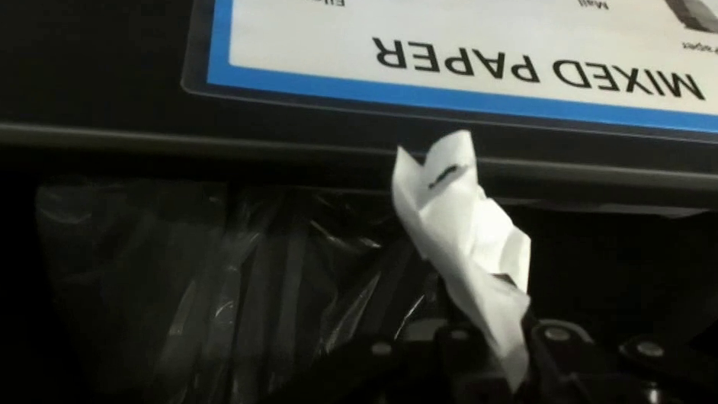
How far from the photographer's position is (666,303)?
37.5 centimetres

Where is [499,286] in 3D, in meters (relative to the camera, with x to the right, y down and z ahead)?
(0.035, 0.021, 0.138)

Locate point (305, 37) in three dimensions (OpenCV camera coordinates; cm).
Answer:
(-2.0, -6.0, 21.0)

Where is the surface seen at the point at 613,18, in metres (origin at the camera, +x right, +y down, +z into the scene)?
(0.122, -0.088, 0.270)

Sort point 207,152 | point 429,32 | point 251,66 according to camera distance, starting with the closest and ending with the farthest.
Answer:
point 207,152 < point 251,66 < point 429,32

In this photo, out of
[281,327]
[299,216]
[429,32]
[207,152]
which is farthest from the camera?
[299,216]

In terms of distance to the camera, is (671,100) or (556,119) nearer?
(556,119)

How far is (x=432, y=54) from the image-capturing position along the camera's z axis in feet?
0.72

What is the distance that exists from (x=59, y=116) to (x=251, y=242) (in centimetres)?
38.8

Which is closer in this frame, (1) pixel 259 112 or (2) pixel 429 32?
(1) pixel 259 112

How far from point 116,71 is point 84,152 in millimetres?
30

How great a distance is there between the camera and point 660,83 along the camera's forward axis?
0.24 meters

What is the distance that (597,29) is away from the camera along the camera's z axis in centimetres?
26.0

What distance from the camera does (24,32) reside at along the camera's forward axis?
0.18 meters

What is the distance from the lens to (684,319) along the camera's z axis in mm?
368

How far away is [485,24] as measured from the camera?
0.24m

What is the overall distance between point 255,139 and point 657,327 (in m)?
0.34

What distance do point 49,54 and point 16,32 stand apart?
0.047ft

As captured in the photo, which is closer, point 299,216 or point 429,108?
point 429,108

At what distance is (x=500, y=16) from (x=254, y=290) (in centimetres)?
37.3

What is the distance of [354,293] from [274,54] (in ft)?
1.26

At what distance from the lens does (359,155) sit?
0.18 metres

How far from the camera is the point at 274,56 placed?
0.20m
